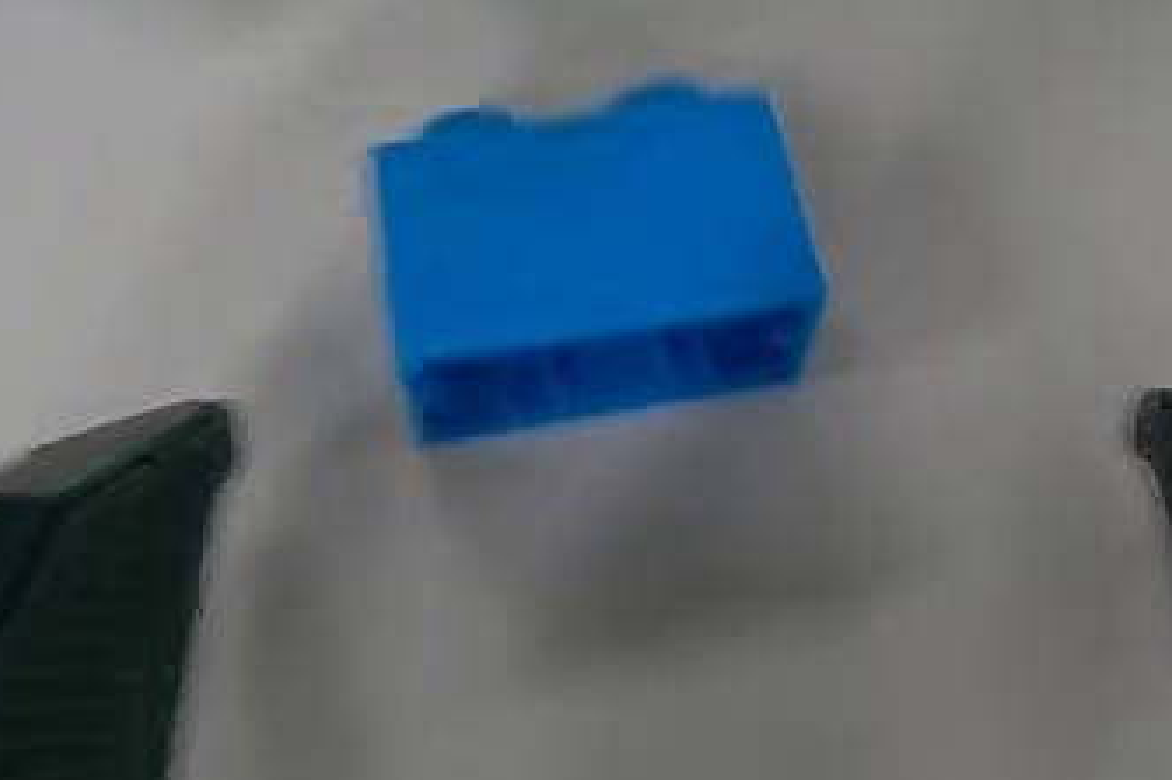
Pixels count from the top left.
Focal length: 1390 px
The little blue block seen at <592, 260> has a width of 3 cm.
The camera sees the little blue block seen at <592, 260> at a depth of 10 cm.
